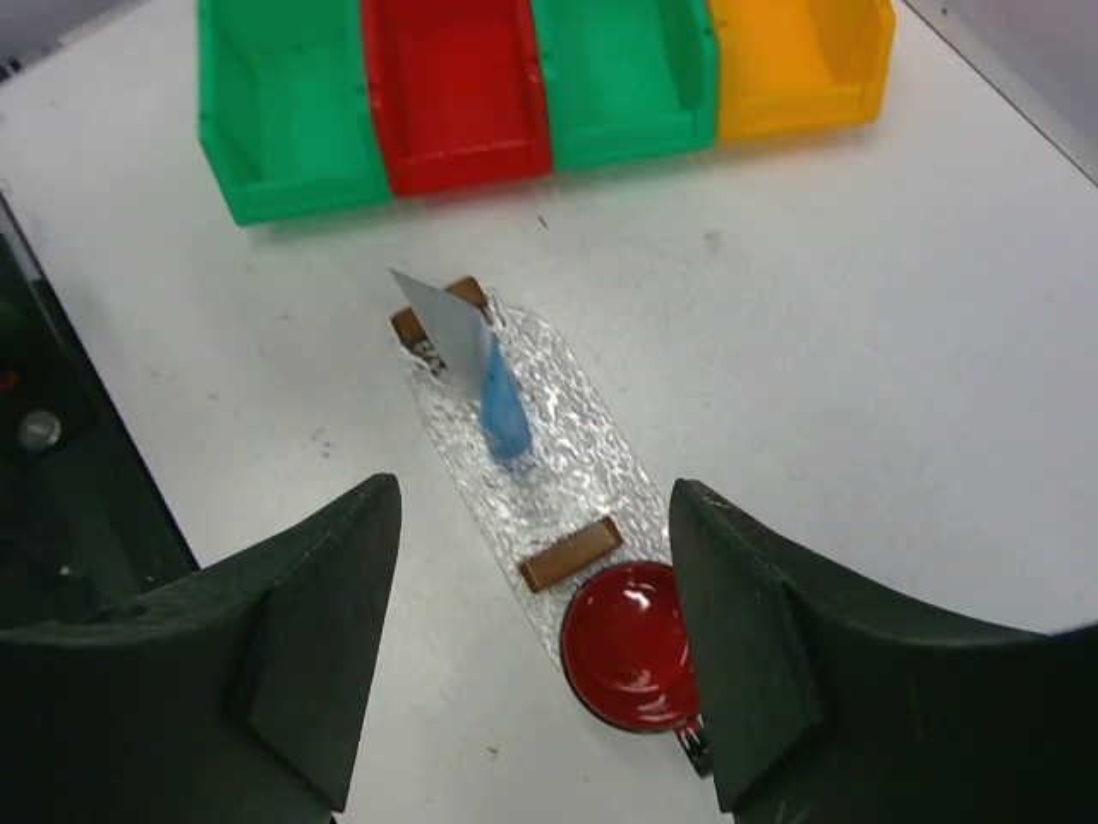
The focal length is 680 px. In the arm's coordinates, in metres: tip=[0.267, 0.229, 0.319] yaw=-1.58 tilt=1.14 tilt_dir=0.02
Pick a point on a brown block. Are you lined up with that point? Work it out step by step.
Brown block: pixel (573, 553)
Spot straight below the gripper: (563, 556)
Error right in the picture ~ 0.006 m
Error up in the picture ~ 0.001 m
Picture right, in the arm's axes = (cos(yaw), sin(yaw)) = (cos(-1.58), sin(-1.58)) = (-0.009, -1.000)
Picture up, in the arm's axes = (-sin(yaw), cos(yaw)) = (1.000, -0.009)
Move = error right * picture right + error up * picture up = 0.006 * (-0.009, -1.000) + 0.001 * (1.000, -0.009) = (0.001, -0.006) m
New position = tip + move = (0.267, 0.229) + (0.001, -0.006) = (0.268, 0.223) m
Length of the move = sqrt(0.001**2 + (-0.006)**2) = 0.006 m
Lined up (within 0.02 m)? 0.006 < 0.02, so yes
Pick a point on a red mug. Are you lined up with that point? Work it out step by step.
Red mug: pixel (623, 634)
Spot straight below the gripper: (563, 556)
Error right in the picture ~ 0.036 m
Error up in the picture ~ -0.046 m
Picture right, in the arm's axes = (cos(yaw), sin(yaw)) = (cos(-1.58), sin(-1.58)) = (-0.009, -1.000)
Picture up, in the arm's axes = (-sin(yaw), cos(yaw)) = (1.000, -0.009)
Move = error right * picture right + error up * picture up = 0.036 * (-0.009, -1.000) + (-0.046) * (1.000, -0.009) = (-0.046, -0.036) m
New position = tip + move = (0.267, 0.229) + (-0.046, -0.036) = (0.221, 0.193) m
Length of the move = sqrt((-0.046)**2 + (-0.036)**2) = 0.058 m
Lined up (within 0.02 m)? 0.058 >= 0.02, so no
